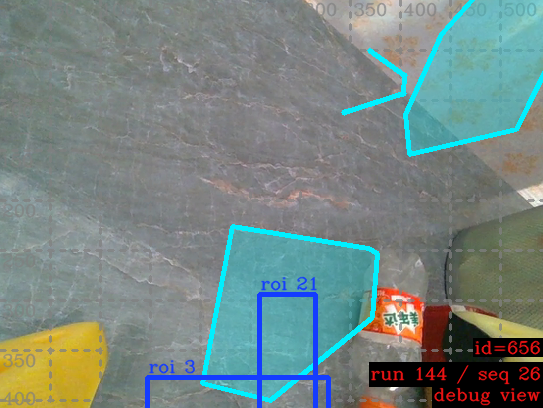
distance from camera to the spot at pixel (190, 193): 30.1 cm.
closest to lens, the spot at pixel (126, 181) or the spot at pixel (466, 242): The spot at pixel (126, 181).
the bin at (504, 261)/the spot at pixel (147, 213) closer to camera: The spot at pixel (147, 213).
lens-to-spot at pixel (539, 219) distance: 38.1 cm.
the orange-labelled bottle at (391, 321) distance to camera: 30.8 cm.
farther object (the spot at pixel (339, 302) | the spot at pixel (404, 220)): The spot at pixel (404, 220).
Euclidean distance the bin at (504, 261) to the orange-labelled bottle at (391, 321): 18.1 cm.
